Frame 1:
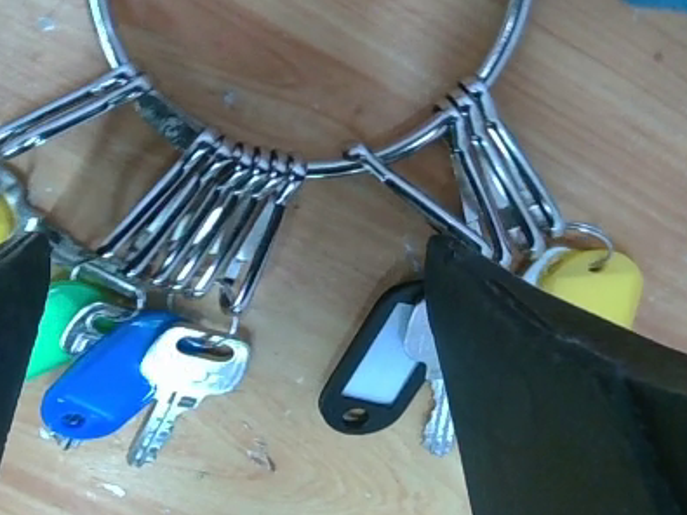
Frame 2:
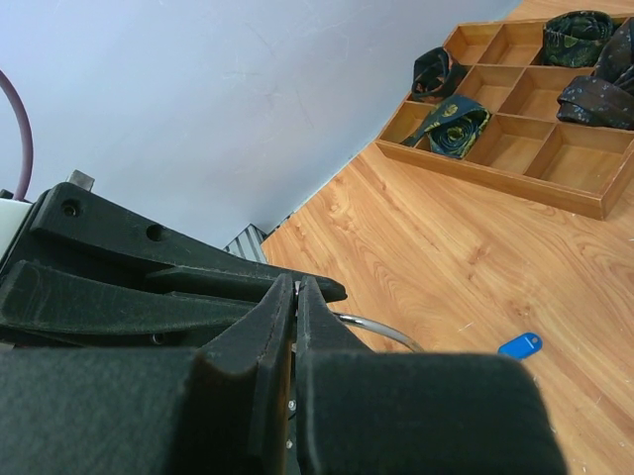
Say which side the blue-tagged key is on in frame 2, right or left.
right

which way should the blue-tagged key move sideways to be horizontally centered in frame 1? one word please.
right

